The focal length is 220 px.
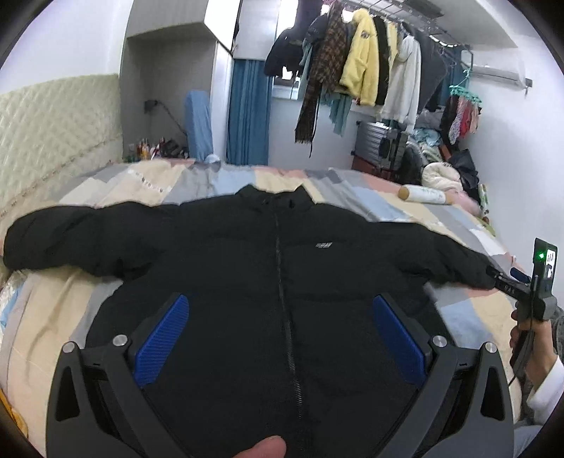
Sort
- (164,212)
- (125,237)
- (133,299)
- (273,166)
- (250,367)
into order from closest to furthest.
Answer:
1. (250,367)
2. (133,299)
3. (125,237)
4. (164,212)
5. (273,166)

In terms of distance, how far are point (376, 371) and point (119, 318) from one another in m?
0.353

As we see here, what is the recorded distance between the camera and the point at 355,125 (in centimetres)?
203.4

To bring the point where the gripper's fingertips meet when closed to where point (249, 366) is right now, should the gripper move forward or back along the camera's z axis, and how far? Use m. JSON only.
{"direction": "forward", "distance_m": 0.078}

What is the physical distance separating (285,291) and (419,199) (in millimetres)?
805

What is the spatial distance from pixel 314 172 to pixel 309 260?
576mm

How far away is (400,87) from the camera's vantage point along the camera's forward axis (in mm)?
1073

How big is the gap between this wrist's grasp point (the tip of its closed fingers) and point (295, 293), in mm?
211

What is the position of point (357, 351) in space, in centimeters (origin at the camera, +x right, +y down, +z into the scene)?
(10.3, 15.7, 24.0)

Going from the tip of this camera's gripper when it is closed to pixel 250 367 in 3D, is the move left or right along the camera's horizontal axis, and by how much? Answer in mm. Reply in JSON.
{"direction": "left", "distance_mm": 31}

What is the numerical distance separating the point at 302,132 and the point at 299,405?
57.28 inches

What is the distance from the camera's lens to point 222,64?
112.8 cm

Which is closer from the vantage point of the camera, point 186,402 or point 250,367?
point 186,402

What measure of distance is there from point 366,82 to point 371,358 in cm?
133.8

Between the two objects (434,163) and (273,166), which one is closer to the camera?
(434,163)

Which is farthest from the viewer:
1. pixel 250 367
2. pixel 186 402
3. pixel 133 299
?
pixel 133 299

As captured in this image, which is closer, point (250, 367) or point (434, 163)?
point (250, 367)

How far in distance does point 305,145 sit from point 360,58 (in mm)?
1275

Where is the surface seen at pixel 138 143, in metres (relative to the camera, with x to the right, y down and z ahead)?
(-0.859, -0.540, 1.040)

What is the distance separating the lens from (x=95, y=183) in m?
0.483

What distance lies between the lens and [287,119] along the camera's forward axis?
1.965 m

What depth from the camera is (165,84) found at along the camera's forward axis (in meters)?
1.006

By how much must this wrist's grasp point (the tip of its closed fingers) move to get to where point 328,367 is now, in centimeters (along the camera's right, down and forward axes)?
(5.9, 12.6, 8.6)

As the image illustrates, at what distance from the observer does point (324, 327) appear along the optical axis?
0.272 meters

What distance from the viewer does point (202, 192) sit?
0.640 meters

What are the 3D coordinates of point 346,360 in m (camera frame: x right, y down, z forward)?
(0.085, 0.160, 0.227)

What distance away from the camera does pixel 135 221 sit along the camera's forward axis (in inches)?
14.57
